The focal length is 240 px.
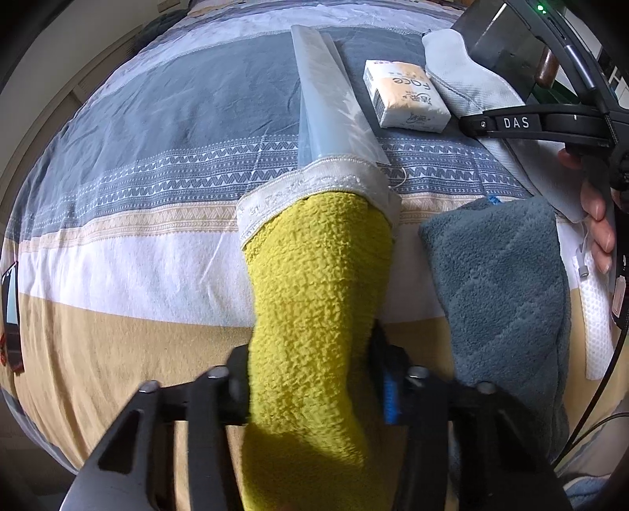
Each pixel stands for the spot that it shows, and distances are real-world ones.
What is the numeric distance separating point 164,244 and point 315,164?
3.94 inches

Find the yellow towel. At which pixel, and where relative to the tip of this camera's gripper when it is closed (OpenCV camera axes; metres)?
(318,298), offset (0.001, -0.025, -0.056)

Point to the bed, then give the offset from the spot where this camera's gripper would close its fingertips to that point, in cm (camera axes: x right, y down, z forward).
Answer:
(137,275), offset (-10.9, -3.0, -1.0)

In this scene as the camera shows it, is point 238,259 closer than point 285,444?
No

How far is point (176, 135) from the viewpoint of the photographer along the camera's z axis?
6.15 inches

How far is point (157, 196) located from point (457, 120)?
0.800 feet

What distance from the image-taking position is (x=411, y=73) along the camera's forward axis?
134 millimetres

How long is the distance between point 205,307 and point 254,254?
41 millimetres

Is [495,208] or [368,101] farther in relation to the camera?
[368,101]

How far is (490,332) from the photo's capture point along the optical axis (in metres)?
0.073

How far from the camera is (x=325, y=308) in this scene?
0.074 meters

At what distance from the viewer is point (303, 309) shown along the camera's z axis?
7.3cm

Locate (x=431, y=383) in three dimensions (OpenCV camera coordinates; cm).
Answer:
(4.0, 4.0, 6.9)

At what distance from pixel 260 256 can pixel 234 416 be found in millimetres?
61

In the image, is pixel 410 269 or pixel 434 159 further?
pixel 434 159

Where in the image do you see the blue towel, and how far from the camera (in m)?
(503, 291), 0.073 m

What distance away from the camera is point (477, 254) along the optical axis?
84 millimetres

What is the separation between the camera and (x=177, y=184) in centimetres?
13.8

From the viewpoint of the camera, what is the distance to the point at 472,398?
2.39 inches

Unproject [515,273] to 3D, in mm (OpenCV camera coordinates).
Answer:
(79, 3, 70)
